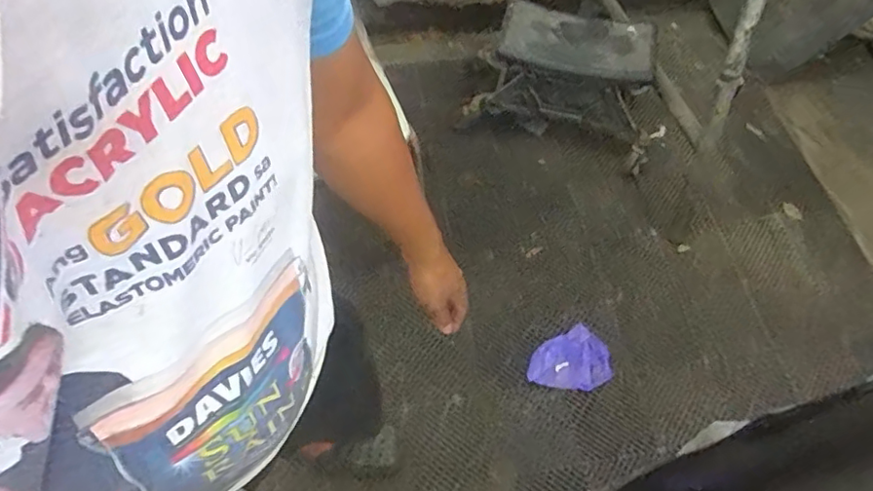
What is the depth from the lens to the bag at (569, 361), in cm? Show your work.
Edge pixels: (526, 370), (613, 370)
Physical size parallel to the image plane ≈ 22.5 cm
Size in the image = 613 − 526 = 87 px
Focal length ≈ 570 px
Distance = focal length × physical size ÷ size in the image = 570 × 22.5 ÷ 87 = 147.4 cm
